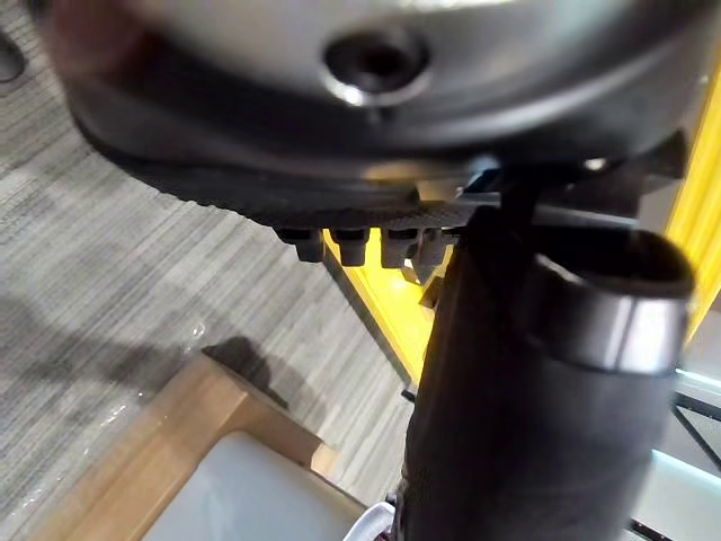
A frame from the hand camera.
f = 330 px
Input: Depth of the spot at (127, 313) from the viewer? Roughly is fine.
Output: 66 cm
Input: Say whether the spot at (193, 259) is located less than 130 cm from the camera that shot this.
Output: Yep
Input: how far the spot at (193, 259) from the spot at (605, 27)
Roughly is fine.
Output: 81 cm
